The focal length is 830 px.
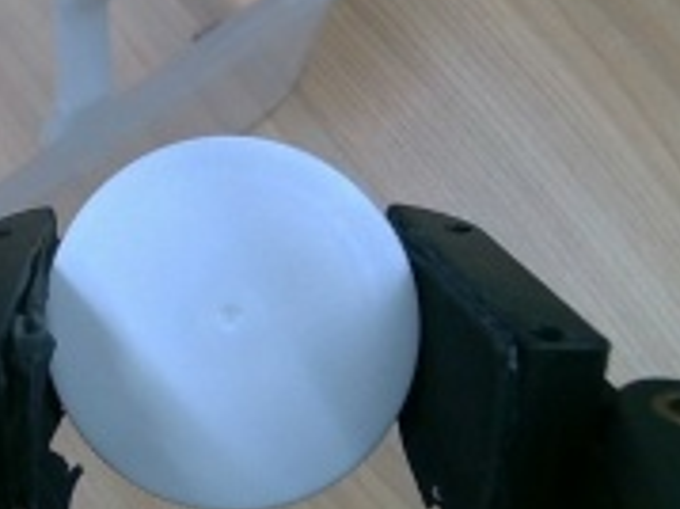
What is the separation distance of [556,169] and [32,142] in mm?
160

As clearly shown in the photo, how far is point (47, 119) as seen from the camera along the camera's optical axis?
23.8cm

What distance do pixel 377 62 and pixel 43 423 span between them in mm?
205

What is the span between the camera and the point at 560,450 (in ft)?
0.256

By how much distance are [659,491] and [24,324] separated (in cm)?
5.4

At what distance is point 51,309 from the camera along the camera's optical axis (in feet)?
0.274

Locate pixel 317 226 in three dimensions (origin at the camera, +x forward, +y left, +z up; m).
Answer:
(0.090, 0.003, 0.003)

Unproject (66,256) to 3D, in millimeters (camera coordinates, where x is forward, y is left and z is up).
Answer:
(84, 29, 0)

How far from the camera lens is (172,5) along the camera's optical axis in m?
0.254

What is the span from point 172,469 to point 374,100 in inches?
7.63

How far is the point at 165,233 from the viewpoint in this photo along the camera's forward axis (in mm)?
86

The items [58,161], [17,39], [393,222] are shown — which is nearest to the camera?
[393,222]

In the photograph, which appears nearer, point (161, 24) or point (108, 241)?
point (108, 241)

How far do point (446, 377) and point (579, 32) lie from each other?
219 millimetres

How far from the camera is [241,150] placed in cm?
9.0

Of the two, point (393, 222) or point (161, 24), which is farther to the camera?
point (161, 24)

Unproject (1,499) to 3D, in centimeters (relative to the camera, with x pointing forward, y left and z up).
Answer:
(7.0, 3.0, -2.2)

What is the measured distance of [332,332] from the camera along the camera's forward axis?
0.291 ft

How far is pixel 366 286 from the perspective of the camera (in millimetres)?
90

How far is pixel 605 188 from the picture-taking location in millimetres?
273

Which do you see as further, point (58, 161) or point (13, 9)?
point (13, 9)

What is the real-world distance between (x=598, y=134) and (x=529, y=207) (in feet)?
0.106

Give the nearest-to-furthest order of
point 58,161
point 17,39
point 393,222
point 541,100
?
point 393,222 < point 58,161 < point 17,39 < point 541,100
